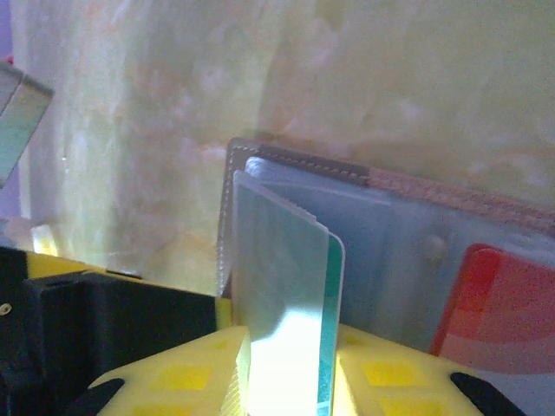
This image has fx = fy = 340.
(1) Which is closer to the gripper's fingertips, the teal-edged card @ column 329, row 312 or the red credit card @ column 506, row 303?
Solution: The teal-edged card
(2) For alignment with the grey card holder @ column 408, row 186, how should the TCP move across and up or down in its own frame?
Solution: 1.3 inches right, then 1.6 inches up
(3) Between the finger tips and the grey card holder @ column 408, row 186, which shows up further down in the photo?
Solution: The finger tips
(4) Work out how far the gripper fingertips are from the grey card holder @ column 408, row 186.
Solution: 2.1 inches
